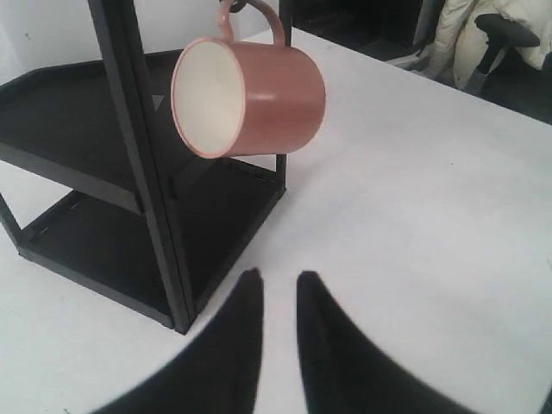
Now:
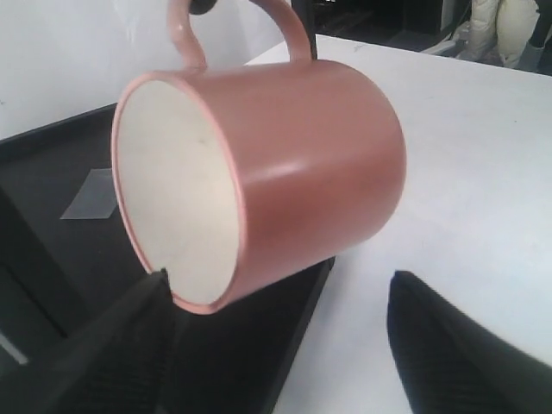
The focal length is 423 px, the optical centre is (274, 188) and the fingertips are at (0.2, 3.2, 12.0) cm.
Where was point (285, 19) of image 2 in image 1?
[271, 16]
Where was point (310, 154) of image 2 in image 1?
[278, 93]
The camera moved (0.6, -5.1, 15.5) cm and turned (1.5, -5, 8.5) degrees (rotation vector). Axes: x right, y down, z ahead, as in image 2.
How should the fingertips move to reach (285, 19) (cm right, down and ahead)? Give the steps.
In image 1: (271, 16)
Lens distortion: small
Without the rotation = (271, 16) rotated by (-1.5, 5, -8.5) degrees = (283, 28)
Shift in y = 28 − 19 = 9 px, too small to triangulate
Depth by eye ≈ 17.0 cm
Right of the camera = (x − centre x) × depth / focal length = (285 − 274) × 17.0 / 423 = 0.4 cm
Down from the camera = (y − centre y) × depth / focal length = (19 − 188) × 17.0 / 423 = -6.8 cm
Offset = (right, down, depth) − fingertips = (0.4, -6.8, 17.0) − (0.2, 3.2, 12.0) = (0.2, -10.0, 5.0) cm
Would closing now pinch that exact spot? no
